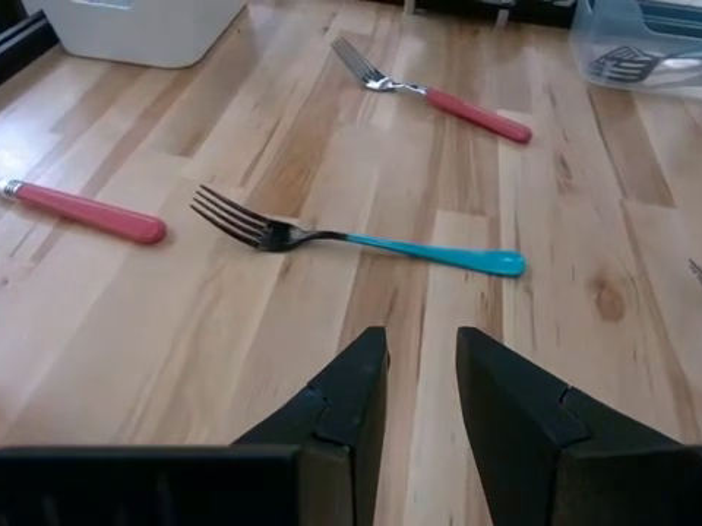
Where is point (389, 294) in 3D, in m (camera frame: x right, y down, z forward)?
(0.023, 0.018, 0.270)

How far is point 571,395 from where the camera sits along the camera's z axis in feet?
0.226

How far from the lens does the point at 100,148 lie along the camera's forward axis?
0.352 meters

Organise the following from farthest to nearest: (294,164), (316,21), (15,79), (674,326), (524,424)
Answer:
1. (316,21)
2. (15,79)
3. (294,164)
4. (674,326)
5. (524,424)

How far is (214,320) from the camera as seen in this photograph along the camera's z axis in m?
0.256

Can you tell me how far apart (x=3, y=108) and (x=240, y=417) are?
12.87 inches

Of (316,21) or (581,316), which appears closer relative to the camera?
(581,316)

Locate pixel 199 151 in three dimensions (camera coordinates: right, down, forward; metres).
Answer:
(-0.110, -0.081, 0.354)

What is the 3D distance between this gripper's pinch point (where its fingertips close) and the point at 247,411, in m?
0.140

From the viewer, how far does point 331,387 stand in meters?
0.073

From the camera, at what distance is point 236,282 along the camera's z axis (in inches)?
10.75

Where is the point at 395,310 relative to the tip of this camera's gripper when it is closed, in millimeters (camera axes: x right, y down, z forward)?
(7, 6, 155)

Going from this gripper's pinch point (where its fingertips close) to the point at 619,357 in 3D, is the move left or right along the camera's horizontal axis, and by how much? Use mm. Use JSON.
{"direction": "right", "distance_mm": 128}

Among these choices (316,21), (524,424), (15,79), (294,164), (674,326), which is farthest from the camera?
(316,21)

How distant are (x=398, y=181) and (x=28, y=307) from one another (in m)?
0.232

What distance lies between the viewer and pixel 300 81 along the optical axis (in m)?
0.427

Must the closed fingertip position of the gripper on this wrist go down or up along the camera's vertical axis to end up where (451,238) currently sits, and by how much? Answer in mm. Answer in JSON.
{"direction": "up", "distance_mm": 36}

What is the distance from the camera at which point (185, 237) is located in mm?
296

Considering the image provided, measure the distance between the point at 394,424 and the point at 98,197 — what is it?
0.238 m

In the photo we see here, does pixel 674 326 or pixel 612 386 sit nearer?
pixel 612 386

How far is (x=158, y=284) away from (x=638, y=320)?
27.4cm

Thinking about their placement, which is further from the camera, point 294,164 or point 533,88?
point 533,88

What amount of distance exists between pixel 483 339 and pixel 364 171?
26.2 cm

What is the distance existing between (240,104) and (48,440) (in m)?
0.281

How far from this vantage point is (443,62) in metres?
0.462

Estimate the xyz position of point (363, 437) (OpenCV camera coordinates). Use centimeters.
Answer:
(0.2, 2.3, 6.1)

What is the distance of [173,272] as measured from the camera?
27.7cm
